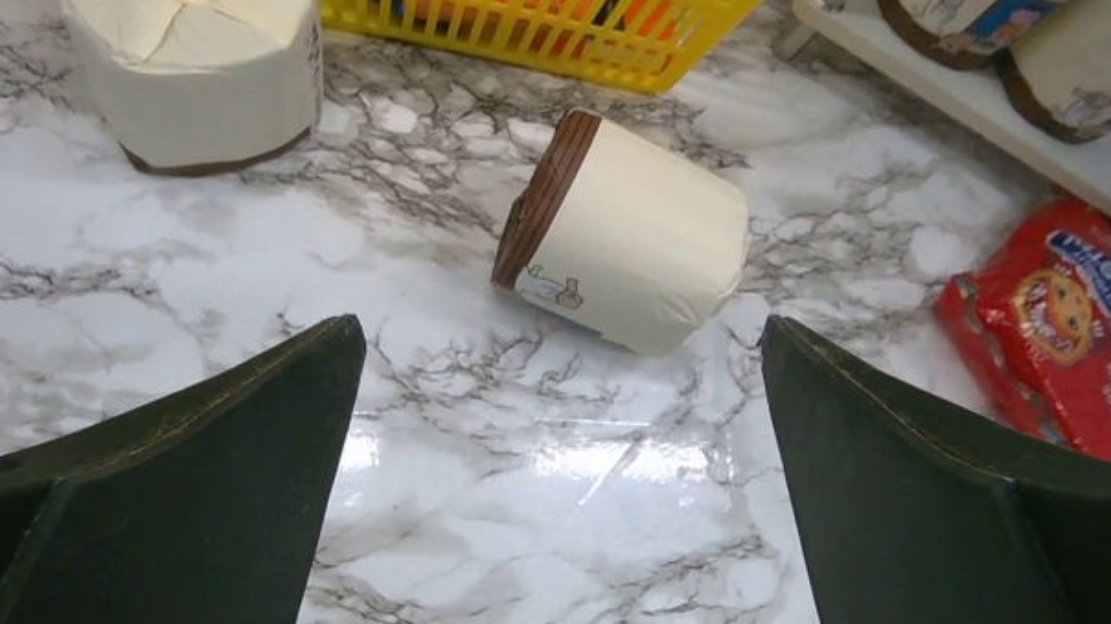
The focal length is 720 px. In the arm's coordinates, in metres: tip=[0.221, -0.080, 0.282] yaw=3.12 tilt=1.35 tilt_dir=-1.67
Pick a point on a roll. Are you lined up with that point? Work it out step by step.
Roll: pixel (624, 242)
Going straight down, the gripper lands at: (409, 498)
Gap right in the image ≈ 0.079 m
Gap up in the image ≈ 0.110 m
Image right, in the arm's axes = (cos(yaw), sin(yaw)) = (cos(3.12), sin(3.12)) = (-1.000, 0.022)
Image up, in the arm's axes = (-sin(yaw), cos(yaw)) = (-0.022, -1.000)
Move = gap right × image right + gap up × image up = 0.079 × (-1.000, 0.022) + 0.110 × (-0.022, -1.000) = (-0.081, -0.108) m
New position = tip + move = (0.221, -0.080) + (-0.081, -0.108) = (0.140, -0.188) m
Distance to move = √((-0.081)² + (-0.108)²) = 0.135 m
Lined up (within 0.02 m)? 0.135 ≥ 0.02, so no
